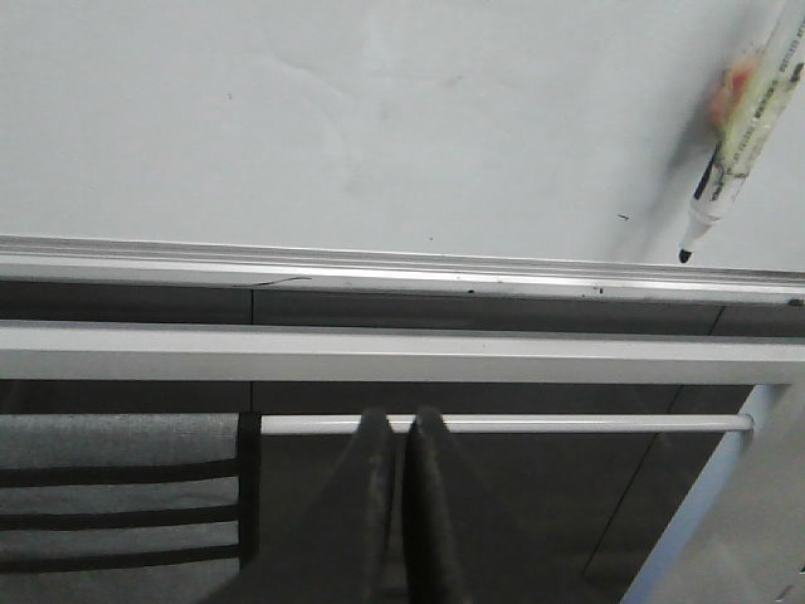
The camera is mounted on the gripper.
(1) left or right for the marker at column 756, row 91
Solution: I'm going with right.
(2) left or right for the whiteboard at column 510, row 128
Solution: I'm going with right.
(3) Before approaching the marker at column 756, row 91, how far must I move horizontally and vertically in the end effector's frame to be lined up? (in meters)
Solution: Shift 0.132 m to the right and 0.055 m up.
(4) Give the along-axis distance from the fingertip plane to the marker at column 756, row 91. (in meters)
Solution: Approximately 0.139 m.
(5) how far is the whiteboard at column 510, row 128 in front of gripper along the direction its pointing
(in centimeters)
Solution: 15.2 cm or so.
